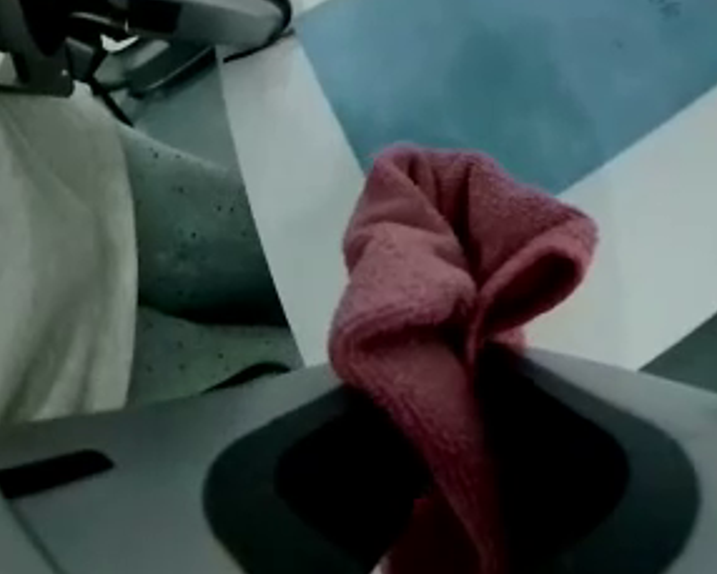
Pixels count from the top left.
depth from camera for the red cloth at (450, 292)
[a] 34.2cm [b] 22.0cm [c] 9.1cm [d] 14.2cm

c

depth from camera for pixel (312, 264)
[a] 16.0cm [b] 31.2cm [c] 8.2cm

a

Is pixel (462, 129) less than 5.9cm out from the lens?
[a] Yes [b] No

b

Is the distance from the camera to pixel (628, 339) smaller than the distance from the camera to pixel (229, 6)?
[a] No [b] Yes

b

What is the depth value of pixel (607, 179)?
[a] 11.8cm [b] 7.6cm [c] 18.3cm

a

